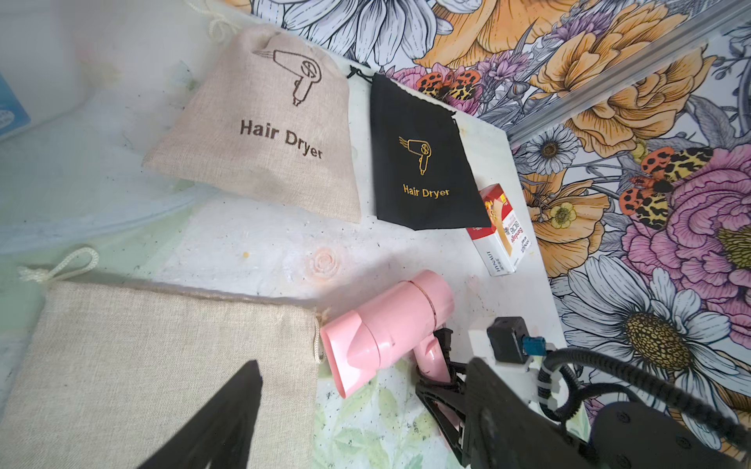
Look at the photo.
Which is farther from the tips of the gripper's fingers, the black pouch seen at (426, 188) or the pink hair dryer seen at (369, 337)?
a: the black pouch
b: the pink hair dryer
a
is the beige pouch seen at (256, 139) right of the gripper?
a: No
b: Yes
a
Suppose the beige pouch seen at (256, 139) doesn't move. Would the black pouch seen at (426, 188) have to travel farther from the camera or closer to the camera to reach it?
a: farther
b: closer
b
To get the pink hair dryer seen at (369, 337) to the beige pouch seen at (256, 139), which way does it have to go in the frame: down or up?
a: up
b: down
a
